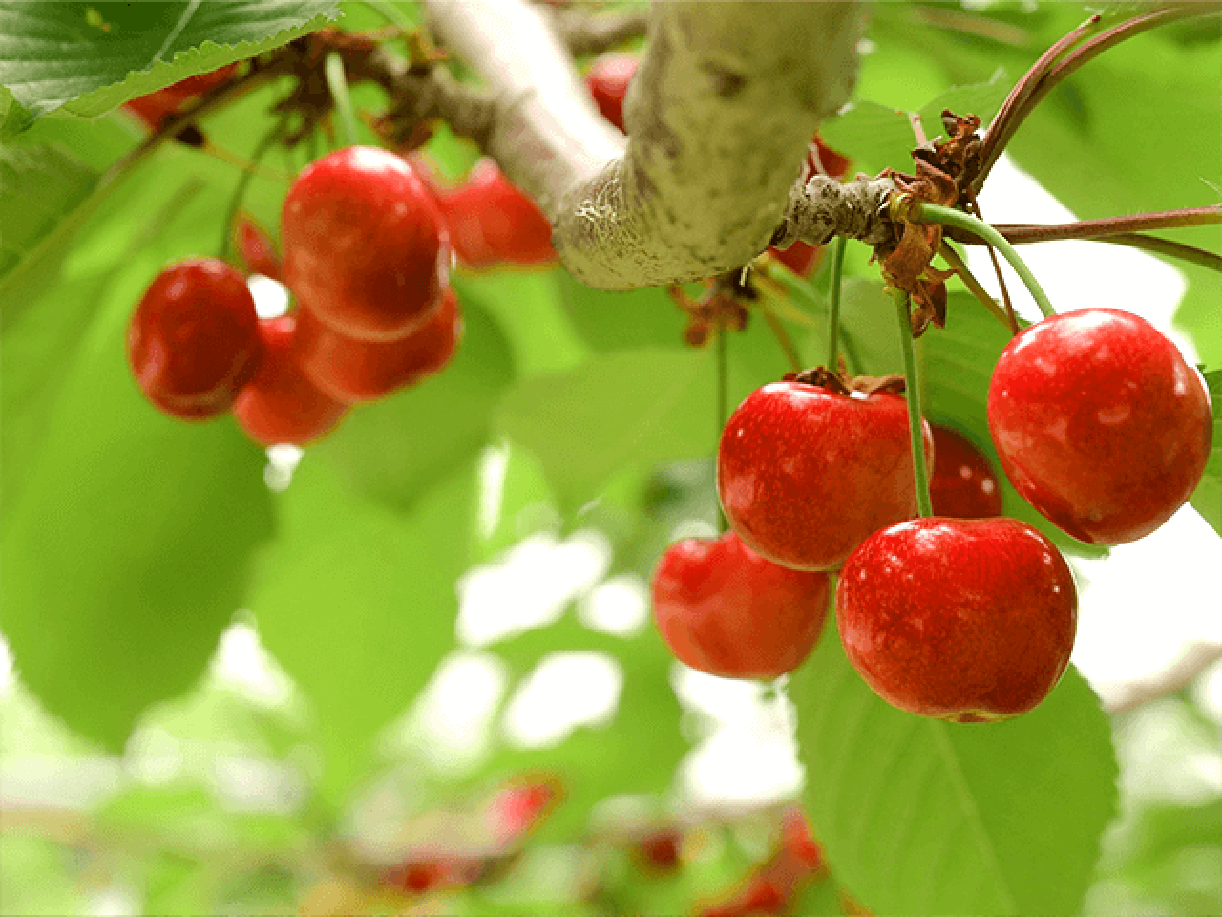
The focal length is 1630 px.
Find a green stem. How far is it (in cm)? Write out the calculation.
Location: (913, 405)
Edges: (900, 291), (925, 514)
Size in the image = √((925 - 900)² + (514 - 291)²) = 224 px
Physical size ≈ 2.4 cm
Distance = focal length × physical size / size in the image = 1630 × 2.4 / 224 = 17.5 cm
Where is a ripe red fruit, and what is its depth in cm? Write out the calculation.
Location: (959, 618)
Edges: (837, 604), (1075, 629)
Size in the image = √((1075 - 837)² + (629 - 604)²) = 239 px
Physical size ≈ 2.4 cm
Distance = focal length × physical size / size in the image = 1630 × 2.4 / 239 = 16.4 cm
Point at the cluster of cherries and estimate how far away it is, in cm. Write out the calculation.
Location: (955, 560)
Edges: (661, 633), (1207, 407)
Size in the image = √((1207 - 661)² + (633 - 407)²) = 591 px
Physical size ≈ 5.9 cm
Distance = focal length × physical size / size in the image = 1630 × 5.9 / 591 = 16.3 cm
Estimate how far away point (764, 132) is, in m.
0.128
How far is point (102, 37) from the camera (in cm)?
19.1
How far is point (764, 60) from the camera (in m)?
0.124
